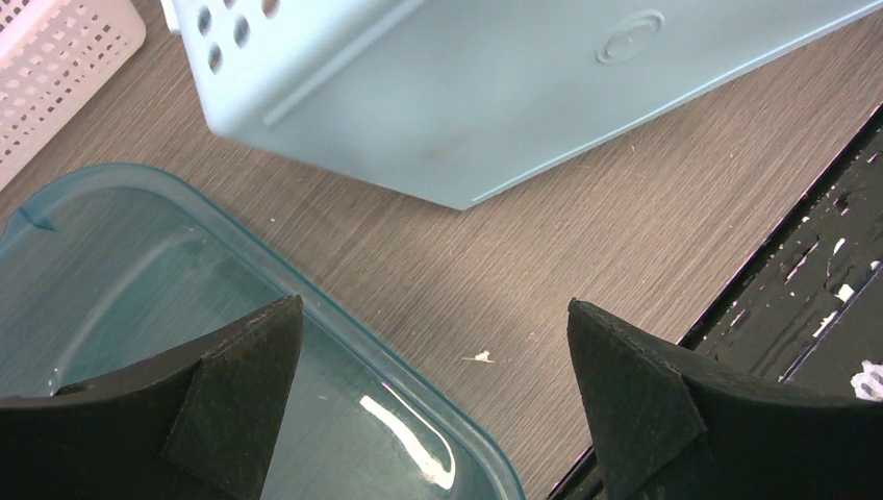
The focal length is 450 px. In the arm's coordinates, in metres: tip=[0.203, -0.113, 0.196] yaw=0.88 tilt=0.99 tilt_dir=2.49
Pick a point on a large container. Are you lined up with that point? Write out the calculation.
Large container: at (436, 98)
Going straight down, the gripper lands at: (452, 305)
Offset right in the picture ≈ 0.001 m
Offset up in the picture ≈ 0.073 m
Picture right, in the arm's axes = (cos(yaw), sin(yaw)) = (cos(0.88), sin(0.88)) = (0.637, 0.771)
Picture up, in the arm's axes = (-sin(yaw), cos(yaw)) = (-0.771, 0.637)
Move = offset right * picture right + offset up * picture up = 0.001 * (0.637, 0.771) + 0.073 * (-0.771, 0.637) = (-0.056, 0.047) m
Target = tip + move = (0.203, -0.113) + (-0.056, 0.047) = (0.147, -0.066) m
Length of the move = sqrt((-0.056)^2 + 0.047^2) = 0.073 m
Lined up (within 0.02 m)? 0.073 >= 0.02, so no
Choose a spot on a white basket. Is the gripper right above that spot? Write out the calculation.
White basket: at (69, 39)
Going straight down, the gripper lands at: (452, 305)
Offset right in the picture ≈ -0.245 m
Offset up in the picture ≈ 0.170 m
Picture right, in the arm's axes = (cos(yaw), sin(yaw)) = (cos(0.88), sin(0.88)) = (0.637, 0.771)
Picture up, in the arm's axes = (-sin(yaw), cos(yaw)) = (-0.771, 0.637)
Move = offset right * picture right + offset up * picture up = -0.245 * (0.637, 0.771) + 0.170 * (-0.771, 0.637) = (-0.287, -0.081) m
Target = tip + move = (0.203, -0.113) + (-0.287, -0.081) = (-0.084, -0.194) m
Length of the move = sqrt((-0.287)^2 + (-0.081)^2) = 0.298 m
Lined up (within 0.02 m)? 0.298 >= 0.02, so no
